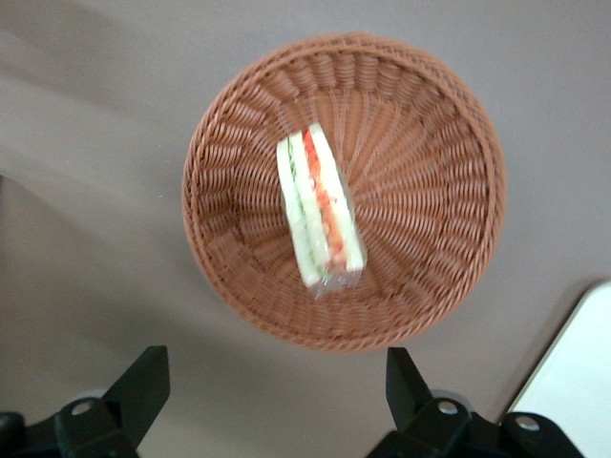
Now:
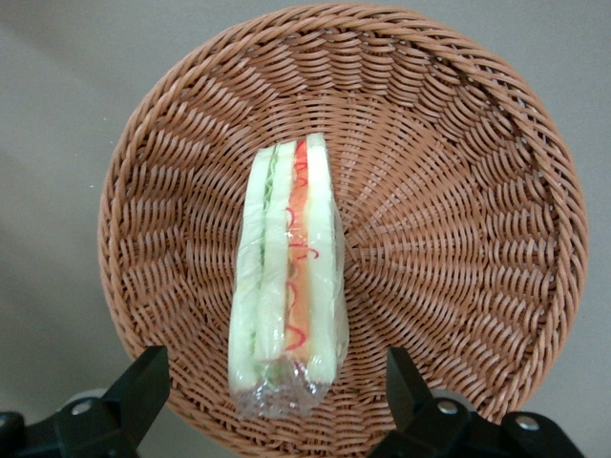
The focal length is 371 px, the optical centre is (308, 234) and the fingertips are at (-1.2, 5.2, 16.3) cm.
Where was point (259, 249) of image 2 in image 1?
[299, 206]
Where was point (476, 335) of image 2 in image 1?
[450, 235]
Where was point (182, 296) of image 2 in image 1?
[244, 257]
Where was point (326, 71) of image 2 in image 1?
[310, 80]
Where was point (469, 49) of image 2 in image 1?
[402, 51]
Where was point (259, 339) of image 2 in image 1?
[315, 253]
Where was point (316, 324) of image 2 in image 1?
[346, 239]
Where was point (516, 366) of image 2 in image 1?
[476, 245]
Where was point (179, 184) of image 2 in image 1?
[227, 179]
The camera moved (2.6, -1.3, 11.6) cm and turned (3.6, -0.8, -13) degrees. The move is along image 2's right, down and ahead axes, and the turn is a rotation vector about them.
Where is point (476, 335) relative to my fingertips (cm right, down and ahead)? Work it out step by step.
Same point in image 1: (450, 235)
Lens distortion: small
Without the rotation = (450, 235) rotated by (-3.6, 0.8, 13) degrees = (450, 291)
Disparity in y = 291 − 335 = -44 px
Pixels from centre = 291 − 234 = 57 px
Depth = (focal length × move down − pixels from centre × move ahead) ÷ disparity = (371 × (-1.3) − 57 × 11.6) ÷ (-44) = (-482.3 − 661.2) ÷ (-44) = -1143.5 ÷ (-44) = 26.0 cm
Right of the camera ≈ 11.9 cm
Down from the camera ≈ 7.1 cm
Offset = (right, down, depth) − fingertips = (11.9, 7.1, 26.0) − (-1.2, 5.2, 16.3) = (13.1, 1.9, 9.7) cm
Between the fingers? no
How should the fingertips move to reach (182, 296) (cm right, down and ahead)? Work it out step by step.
Same point in image 1: (244, 257)
Lens distortion: small
Without the rotation = (244, 257) rotated by (-3.6, 0.8, 13) degrees = (243, 266)
Disparity in x = 243 − 182 = 61 px
Pixels from centre = 243 − 308 = -65 px
Depth = (focal length × move right − pixels from centre × move ahead) ÷ disparity = (371 × 2.6 − (-65) × 11.6) ÷ 61 = (964.6 − (-754)) ÷ 61 = 1718.6 ÷ 61 = 28.2 cm
Right of the camera = (x − centre x) × depth ÷ focal length = (182 − 308) × 28.2 ÷ 371 = -9.6 cm
Down from the camera = (y − centre y) × depth ÷ focal length = (296 − 234) × 28.2 ÷ 371 = 4.7 cm
Offset = (right, down, depth) − fingertips = (-9.6, 4.7, 28.2) − (-1.2, 5.2, 16.3) = (-8.4, -0.5, 11.9) cm
Between the fingers? no
